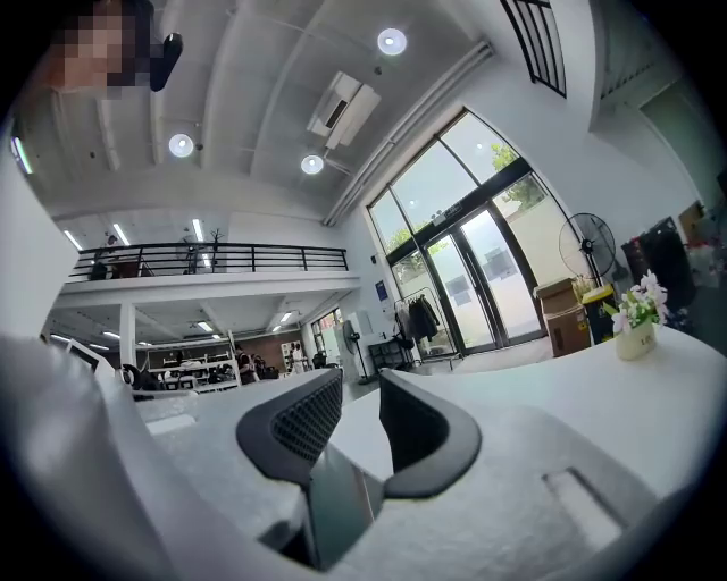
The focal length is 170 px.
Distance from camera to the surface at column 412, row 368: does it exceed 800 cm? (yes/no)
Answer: No.
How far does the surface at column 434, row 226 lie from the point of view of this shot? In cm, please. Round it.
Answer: Approx. 322 cm.
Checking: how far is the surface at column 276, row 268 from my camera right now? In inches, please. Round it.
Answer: Approx. 152 in.
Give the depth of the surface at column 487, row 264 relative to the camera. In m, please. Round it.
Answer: Approx. 2.55 m.
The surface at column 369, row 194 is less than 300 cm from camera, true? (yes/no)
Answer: No.
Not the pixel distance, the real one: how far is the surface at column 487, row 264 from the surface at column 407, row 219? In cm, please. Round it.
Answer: Approx. 202 cm.
